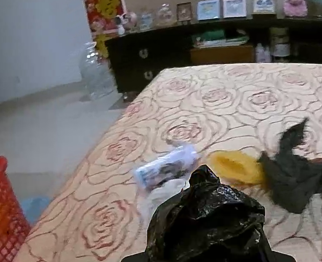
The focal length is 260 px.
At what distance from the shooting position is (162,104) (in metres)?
0.509

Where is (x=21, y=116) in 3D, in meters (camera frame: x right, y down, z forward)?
(-1.349, -0.183, 2.253)

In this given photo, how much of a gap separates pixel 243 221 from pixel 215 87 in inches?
18.82

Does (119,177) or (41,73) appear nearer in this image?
(119,177)

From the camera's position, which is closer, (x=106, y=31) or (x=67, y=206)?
(x=67, y=206)

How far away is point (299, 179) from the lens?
196 mm

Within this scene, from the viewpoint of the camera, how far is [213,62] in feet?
4.705

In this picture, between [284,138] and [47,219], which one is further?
[47,219]

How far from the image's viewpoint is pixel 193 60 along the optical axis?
1.467 metres

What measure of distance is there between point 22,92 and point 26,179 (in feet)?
5.808

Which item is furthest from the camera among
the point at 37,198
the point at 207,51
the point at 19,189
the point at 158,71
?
the point at 158,71

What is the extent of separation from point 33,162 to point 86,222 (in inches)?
50.68

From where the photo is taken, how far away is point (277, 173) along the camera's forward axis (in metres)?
0.206

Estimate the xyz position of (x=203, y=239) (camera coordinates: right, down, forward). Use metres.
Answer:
(0.013, 0.034, 0.076)

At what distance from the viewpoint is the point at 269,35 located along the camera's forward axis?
4.510 feet

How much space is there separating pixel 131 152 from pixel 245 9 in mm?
1217

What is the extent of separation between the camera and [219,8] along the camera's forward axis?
131.2 centimetres

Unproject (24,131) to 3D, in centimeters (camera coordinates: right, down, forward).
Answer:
(-110.6, -3.6, 189.1)

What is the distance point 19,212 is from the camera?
13.04 inches

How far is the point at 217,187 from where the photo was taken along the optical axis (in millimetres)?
87

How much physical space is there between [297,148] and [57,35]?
2.334 m

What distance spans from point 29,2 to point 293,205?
265.0cm

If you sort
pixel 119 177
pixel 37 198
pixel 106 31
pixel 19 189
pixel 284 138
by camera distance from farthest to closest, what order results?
pixel 106 31 → pixel 19 189 → pixel 37 198 → pixel 119 177 → pixel 284 138
